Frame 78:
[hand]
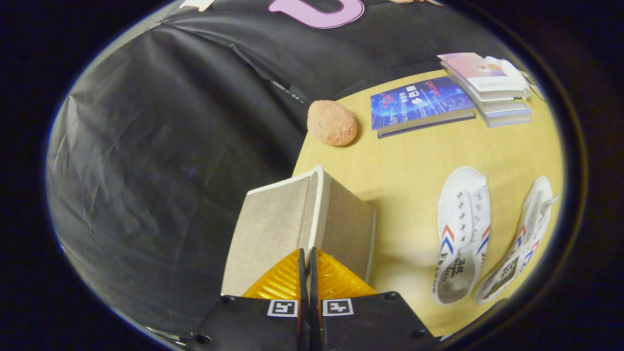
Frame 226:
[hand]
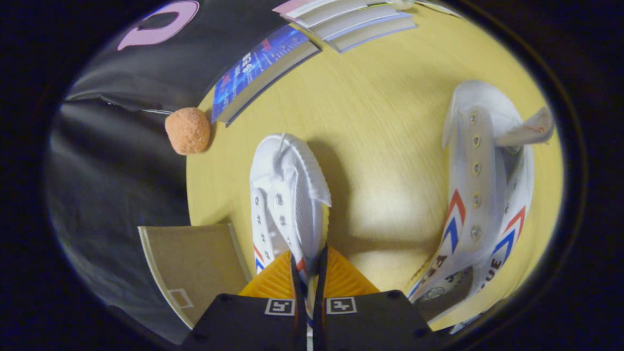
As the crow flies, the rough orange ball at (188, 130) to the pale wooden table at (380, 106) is 457 mm.
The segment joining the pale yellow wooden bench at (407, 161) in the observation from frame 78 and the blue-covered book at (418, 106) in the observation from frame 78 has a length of 186 mm.
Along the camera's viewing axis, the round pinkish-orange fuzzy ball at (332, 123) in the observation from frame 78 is 520 mm out.
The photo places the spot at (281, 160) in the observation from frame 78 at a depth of 819 mm.
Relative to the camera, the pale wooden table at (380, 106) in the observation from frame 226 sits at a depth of 173 mm.
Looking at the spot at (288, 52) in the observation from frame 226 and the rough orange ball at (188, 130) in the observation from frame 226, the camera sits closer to the spot at (288, 52) in the observation from frame 226.
